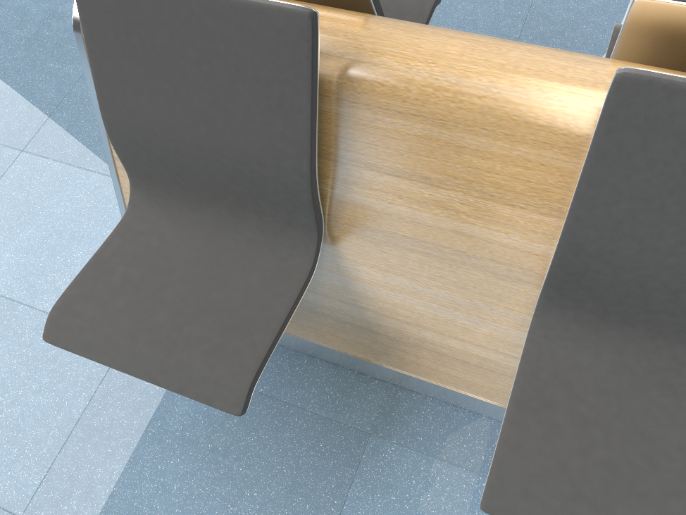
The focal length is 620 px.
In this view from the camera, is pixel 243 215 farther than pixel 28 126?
No

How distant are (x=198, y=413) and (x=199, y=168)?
0.67 meters

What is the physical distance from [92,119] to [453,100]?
158 centimetres

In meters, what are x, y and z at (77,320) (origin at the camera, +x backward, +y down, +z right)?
(-1.33, 0.13, -0.56)

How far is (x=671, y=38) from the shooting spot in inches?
41.2

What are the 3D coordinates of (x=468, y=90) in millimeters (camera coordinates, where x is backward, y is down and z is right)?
(-1070, -286, 215)

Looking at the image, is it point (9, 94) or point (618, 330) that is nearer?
point (618, 330)

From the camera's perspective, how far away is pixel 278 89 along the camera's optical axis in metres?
1.12

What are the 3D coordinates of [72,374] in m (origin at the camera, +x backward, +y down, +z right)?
(-1.72, 0.32, -0.74)

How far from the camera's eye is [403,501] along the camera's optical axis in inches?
57.8

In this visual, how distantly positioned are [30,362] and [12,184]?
2.22 ft

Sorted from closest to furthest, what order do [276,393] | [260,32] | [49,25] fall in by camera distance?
[260,32]
[276,393]
[49,25]

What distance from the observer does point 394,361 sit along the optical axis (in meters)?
1.56

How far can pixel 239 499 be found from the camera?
1.51m

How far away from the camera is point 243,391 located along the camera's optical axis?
4.00 ft

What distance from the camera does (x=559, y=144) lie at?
3.44ft

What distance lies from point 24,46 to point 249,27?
1812 millimetres

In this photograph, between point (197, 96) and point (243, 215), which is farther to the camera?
point (243, 215)

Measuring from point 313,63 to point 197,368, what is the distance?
63 cm

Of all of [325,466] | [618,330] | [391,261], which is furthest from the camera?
[325,466]

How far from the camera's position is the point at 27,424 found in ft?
5.46

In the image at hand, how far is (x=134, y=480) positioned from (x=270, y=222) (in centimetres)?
75

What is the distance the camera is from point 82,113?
7.34ft
